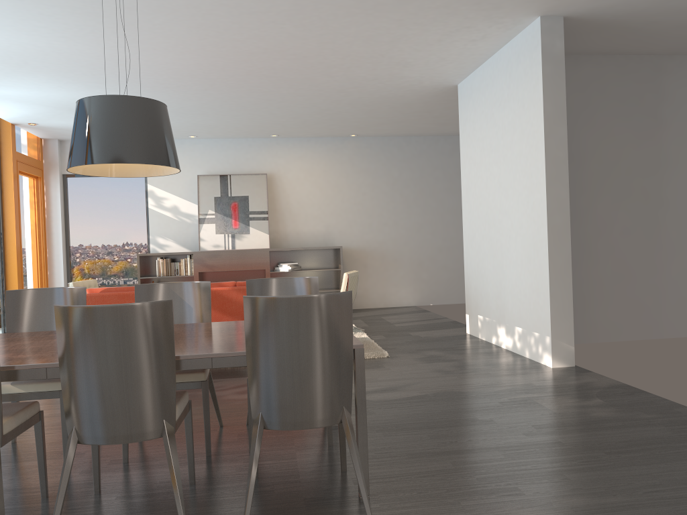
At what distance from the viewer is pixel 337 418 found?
260 cm

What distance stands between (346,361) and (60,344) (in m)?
1.19

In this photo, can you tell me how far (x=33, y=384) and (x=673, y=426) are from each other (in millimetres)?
3724

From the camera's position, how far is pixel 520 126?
579 centimetres

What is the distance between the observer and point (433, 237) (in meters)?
11.1

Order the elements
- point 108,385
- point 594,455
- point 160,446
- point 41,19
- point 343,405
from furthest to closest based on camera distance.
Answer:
point 41,19 > point 160,446 > point 594,455 > point 343,405 > point 108,385

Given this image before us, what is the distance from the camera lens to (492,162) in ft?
21.3

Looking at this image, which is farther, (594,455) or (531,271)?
(531,271)

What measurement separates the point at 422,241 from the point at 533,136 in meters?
5.61

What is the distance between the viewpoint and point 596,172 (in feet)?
21.3

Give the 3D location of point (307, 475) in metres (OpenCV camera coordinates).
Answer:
(-0.18, 1.14, 3.03)

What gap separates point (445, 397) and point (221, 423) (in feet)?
5.42

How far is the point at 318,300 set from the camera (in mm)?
2467

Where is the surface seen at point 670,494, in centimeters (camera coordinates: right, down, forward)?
(146, 108, 265)

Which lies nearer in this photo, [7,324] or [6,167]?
[7,324]

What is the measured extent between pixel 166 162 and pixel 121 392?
47.0 inches

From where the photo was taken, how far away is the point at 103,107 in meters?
2.91

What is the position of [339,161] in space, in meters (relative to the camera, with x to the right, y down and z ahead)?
(-0.07, -1.65, 10.84)

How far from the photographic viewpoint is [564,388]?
4.59 metres

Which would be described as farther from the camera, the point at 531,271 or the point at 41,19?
the point at 531,271

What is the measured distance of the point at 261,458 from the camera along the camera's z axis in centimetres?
331

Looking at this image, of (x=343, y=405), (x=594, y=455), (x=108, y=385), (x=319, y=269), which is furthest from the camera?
(x=319, y=269)

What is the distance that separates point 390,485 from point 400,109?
6778 mm
